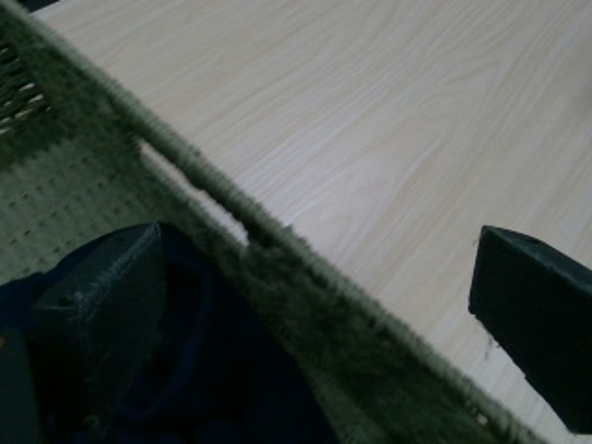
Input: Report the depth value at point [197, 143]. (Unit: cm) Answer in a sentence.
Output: Seen from the camera, point [197, 143] lies at a depth of 31 centimetres.
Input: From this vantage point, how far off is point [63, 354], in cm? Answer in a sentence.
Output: Along the camera's viewing axis, point [63, 354] is 6 centimetres out.
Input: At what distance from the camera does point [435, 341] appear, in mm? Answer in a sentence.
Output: The z-distance from the camera to point [435, 341] is 245 millimetres.
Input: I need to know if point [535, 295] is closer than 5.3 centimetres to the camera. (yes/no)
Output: No
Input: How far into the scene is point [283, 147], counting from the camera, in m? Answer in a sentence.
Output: Seen from the camera, point [283, 147] lies at a depth of 0.31 metres.
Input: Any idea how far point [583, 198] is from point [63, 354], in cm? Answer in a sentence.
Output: Point [583, 198] and point [63, 354] are 36 centimetres apart.
